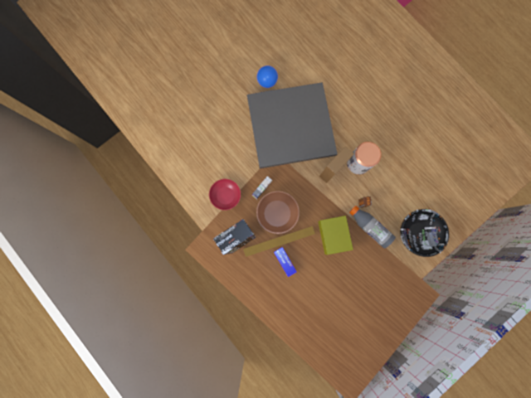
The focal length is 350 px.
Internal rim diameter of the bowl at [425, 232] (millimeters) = 131 mm
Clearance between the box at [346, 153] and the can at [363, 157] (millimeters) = 13 mm
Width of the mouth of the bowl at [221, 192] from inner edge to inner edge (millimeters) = 93 mm
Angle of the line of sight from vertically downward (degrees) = 8 deg
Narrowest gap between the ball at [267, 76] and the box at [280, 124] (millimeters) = 11 mm
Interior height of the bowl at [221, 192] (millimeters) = 23 mm
